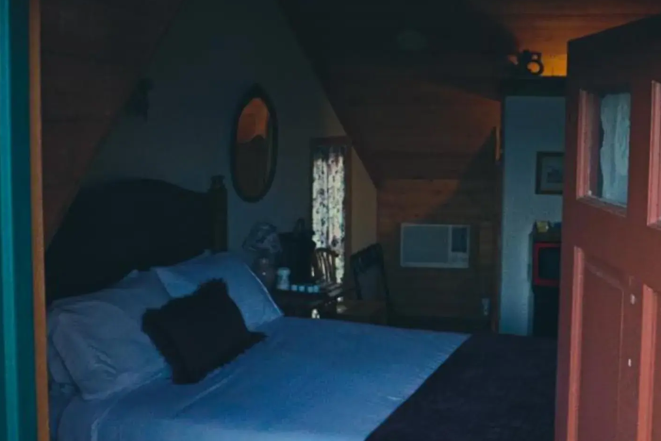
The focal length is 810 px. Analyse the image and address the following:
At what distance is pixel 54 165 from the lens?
2.26 meters

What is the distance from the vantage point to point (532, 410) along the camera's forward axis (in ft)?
10.5

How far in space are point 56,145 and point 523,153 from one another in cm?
460

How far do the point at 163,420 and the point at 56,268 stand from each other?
897mm

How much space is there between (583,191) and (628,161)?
0.95 feet

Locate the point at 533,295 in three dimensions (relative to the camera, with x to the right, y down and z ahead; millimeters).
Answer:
(1597, 590, 6236)

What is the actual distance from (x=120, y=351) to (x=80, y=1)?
1.66 metres

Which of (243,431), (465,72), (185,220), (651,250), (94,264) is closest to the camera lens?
(651,250)

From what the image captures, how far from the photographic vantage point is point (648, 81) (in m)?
1.35

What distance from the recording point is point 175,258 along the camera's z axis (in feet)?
14.5

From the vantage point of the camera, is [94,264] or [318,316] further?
[318,316]

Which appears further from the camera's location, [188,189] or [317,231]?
[317,231]

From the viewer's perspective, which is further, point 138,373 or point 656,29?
point 138,373

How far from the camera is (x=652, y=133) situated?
1.32m

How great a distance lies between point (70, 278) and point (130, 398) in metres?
0.65

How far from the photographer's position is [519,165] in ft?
20.5

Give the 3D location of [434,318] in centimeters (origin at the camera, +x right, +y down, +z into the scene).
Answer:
(100, 93, 769)

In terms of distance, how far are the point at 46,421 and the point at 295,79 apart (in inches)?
197

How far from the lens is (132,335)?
354 cm

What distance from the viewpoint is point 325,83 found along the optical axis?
660 centimetres

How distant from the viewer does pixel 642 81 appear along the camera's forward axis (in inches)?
54.5

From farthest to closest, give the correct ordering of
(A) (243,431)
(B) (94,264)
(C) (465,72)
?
(C) (465,72) → (B) (94,264) → (A) (243,431)

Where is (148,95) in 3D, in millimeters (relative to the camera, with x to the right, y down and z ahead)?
(-914, -637, 4177)
